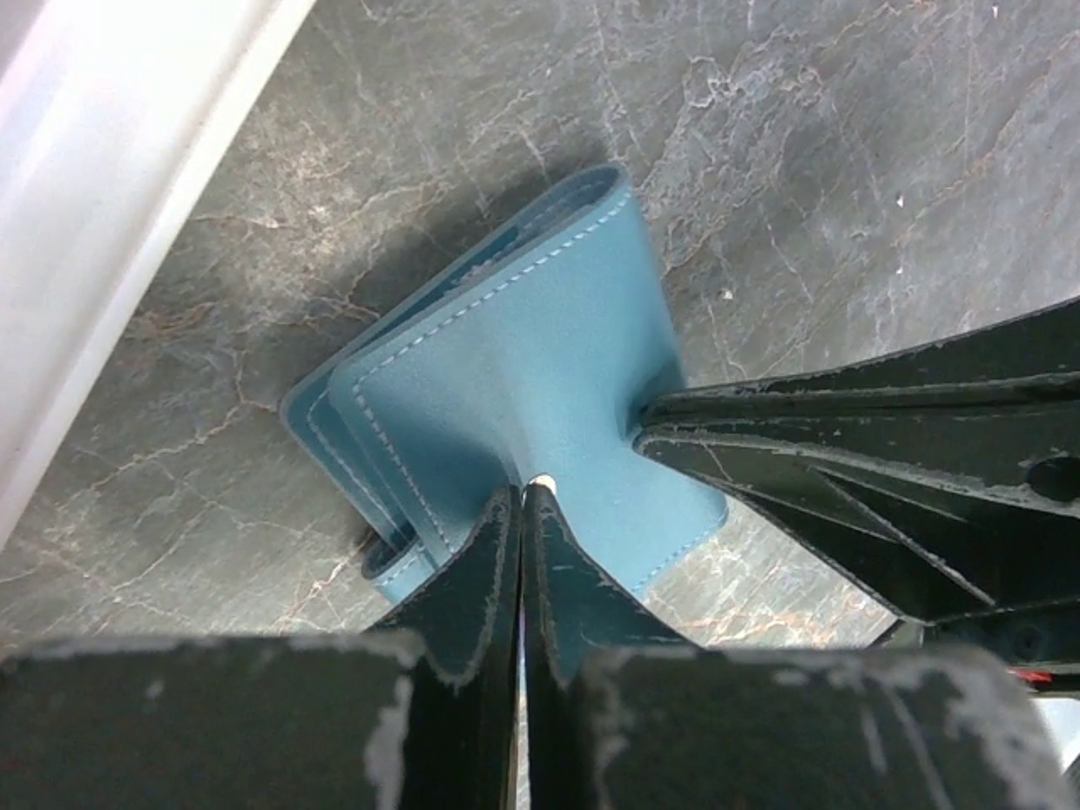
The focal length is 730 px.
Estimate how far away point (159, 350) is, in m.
0.12
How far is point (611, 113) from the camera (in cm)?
14.8
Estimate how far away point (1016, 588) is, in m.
0.14
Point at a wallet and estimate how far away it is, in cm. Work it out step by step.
Pixel: (545, 361)
Opposite edges: (361, 516), (677, 347)
Apparent size = sqrt((677 - 361)^2 + (516 - 347)^2) = 358 px
Actual size: about 7.7 cm
Distance from the camera = focal length * actual size / apparent size = 730 * 7.7 / 358 = 15.7 cm
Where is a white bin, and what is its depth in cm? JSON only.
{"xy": [5, 252], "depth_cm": 6.5}
